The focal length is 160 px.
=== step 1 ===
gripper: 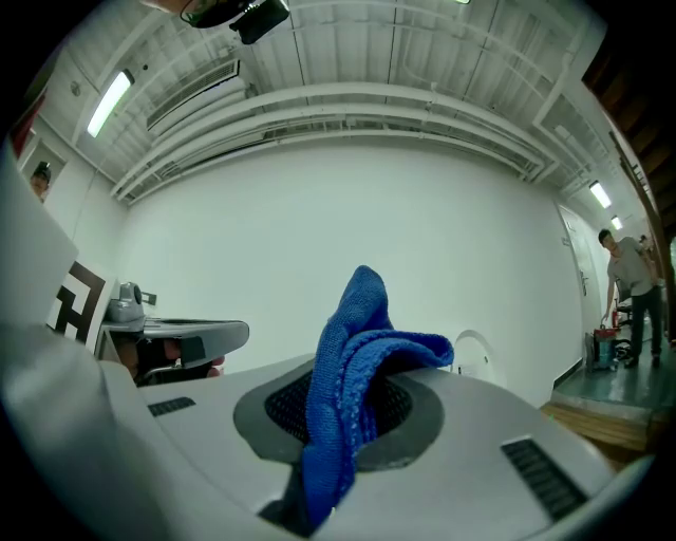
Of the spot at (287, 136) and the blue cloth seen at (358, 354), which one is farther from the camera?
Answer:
spot at (287, 136)
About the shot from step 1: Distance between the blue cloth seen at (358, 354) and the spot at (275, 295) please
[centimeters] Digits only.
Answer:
91.4
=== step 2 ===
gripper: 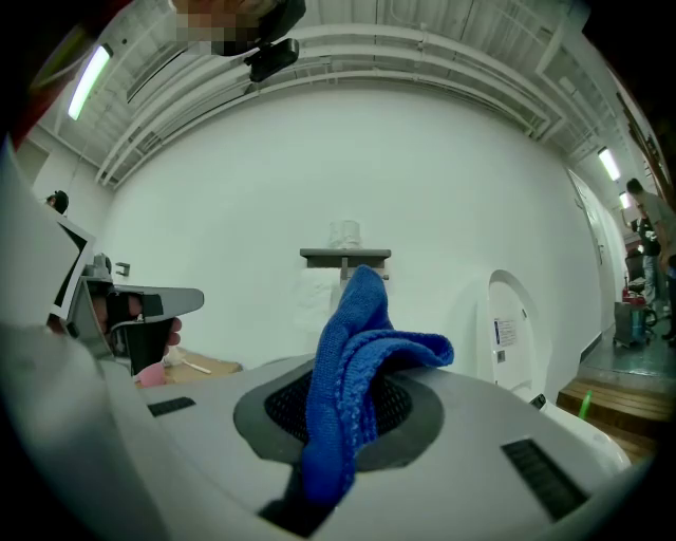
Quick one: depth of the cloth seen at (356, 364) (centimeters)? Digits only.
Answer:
7.4
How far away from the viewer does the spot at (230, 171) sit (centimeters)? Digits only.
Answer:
72.4
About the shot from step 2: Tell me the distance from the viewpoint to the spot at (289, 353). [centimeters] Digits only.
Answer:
53.6
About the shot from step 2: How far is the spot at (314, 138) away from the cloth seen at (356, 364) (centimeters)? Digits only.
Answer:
106.0
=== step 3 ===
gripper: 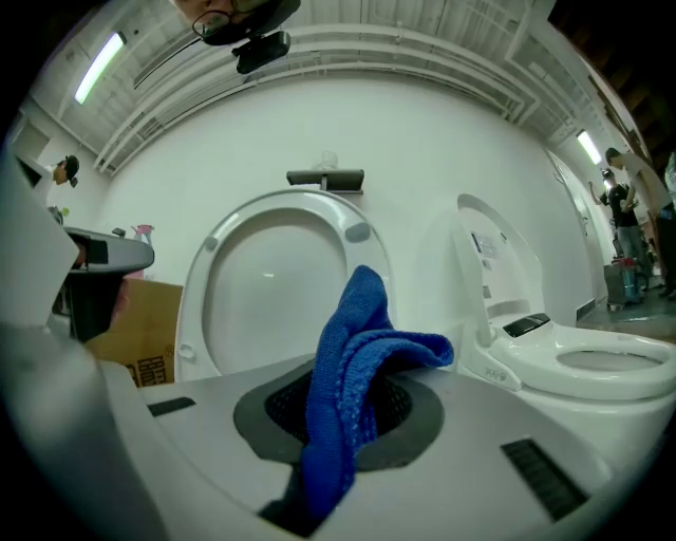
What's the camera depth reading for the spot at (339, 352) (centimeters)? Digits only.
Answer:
7.8
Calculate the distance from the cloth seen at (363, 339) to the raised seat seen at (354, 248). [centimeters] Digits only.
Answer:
17.2
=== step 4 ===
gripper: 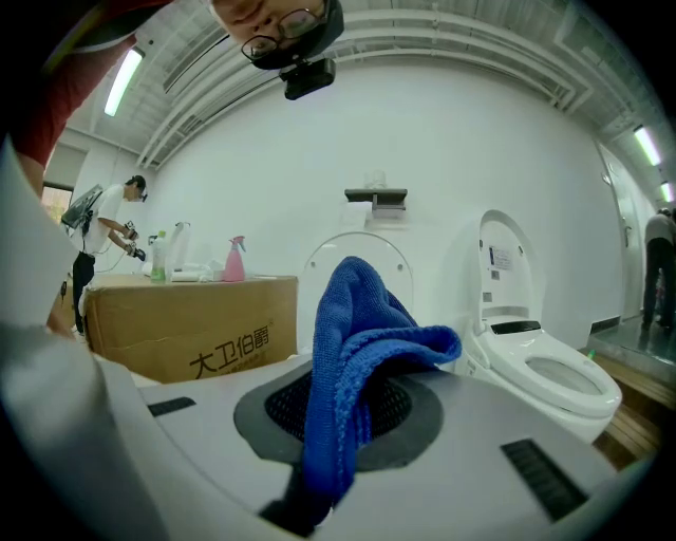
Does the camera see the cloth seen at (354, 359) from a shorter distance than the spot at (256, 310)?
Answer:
Yes
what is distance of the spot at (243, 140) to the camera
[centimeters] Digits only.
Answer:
104.5
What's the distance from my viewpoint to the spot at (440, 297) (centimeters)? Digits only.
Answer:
69.8
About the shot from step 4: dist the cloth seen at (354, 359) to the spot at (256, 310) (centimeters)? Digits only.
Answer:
60.6
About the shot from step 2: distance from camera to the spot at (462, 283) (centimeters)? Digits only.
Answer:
56.0
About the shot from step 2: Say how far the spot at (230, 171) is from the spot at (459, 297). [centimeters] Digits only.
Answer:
132.9
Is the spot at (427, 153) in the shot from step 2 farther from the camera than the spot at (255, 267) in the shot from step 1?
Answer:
No
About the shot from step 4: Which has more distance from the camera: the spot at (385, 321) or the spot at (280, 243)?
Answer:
spot at (280, 243)
